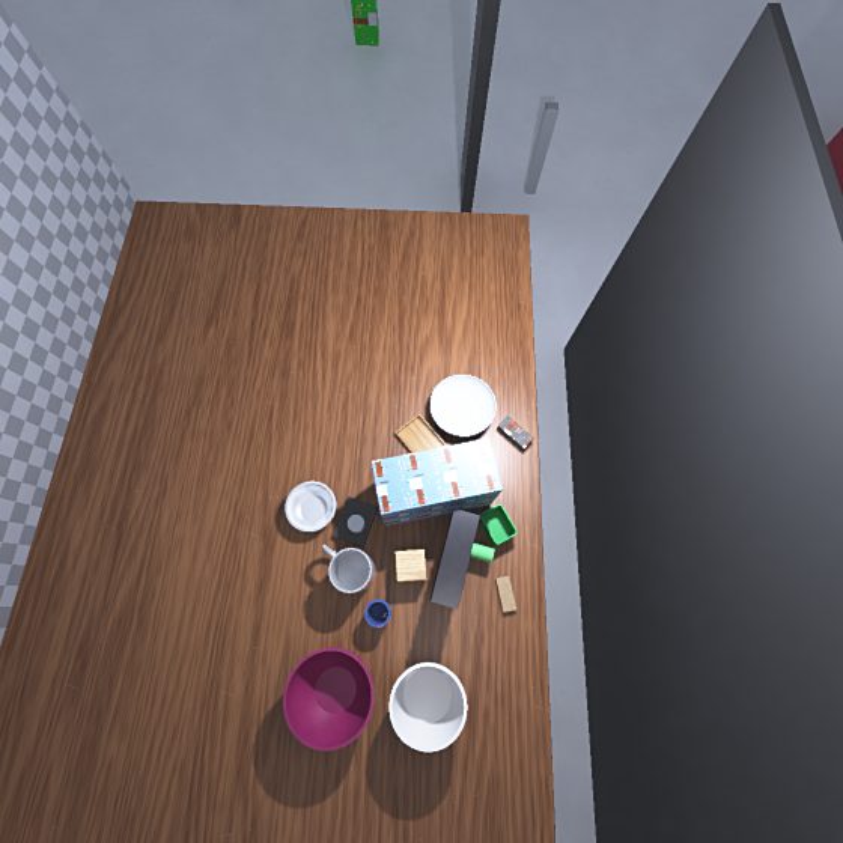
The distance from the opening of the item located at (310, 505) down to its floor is 3 centimeters.
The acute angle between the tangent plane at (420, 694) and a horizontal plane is 0°.
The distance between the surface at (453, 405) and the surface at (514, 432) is 14 centimeters.
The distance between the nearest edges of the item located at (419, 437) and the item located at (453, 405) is 2 centimeters.
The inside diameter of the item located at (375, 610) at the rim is 4 centimeters.
